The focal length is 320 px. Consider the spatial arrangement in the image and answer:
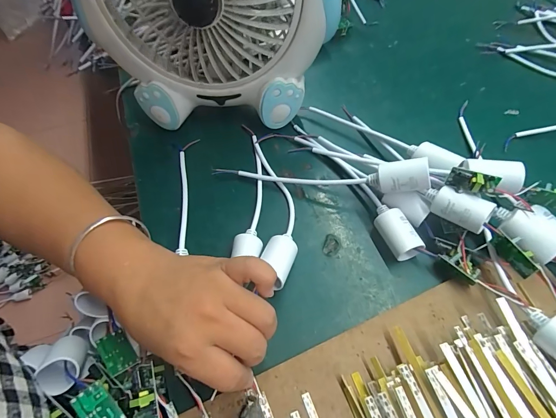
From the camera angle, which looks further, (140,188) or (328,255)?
(140,188)

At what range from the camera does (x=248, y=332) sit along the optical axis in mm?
209

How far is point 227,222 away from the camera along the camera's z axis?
0.323 m

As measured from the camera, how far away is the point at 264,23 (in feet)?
0.997

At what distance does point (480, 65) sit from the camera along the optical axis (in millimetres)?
438

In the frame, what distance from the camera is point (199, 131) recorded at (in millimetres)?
394

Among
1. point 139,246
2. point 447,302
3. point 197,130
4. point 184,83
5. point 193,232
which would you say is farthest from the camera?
point 197,130

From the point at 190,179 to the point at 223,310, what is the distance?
194mm

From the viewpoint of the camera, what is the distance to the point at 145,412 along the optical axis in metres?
0.214

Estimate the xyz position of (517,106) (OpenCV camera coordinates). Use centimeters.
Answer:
(29.7, -12.7, 39.5)

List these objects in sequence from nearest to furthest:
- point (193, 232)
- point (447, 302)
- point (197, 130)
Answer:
point (447, 302)
point (193, 232)
point (197, 130)

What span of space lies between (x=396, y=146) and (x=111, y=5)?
0.313 meters

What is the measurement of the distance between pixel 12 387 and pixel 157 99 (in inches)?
11.24

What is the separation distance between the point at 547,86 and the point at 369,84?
0.733ft

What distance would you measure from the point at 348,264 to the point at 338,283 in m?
0.022

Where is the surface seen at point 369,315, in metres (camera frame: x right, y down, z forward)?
(0.079, 0.092, 0.273)

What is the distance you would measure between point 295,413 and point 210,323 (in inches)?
3.99

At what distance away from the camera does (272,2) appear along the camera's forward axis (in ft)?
0.944

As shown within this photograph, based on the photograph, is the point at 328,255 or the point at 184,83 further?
the point at 184,83

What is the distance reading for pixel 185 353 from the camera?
0.635 feet

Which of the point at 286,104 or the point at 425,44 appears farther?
the point at 425,44

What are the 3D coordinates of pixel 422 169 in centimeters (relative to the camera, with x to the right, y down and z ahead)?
(12.4, -3.4, 27.3)

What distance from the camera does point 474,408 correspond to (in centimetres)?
20.9
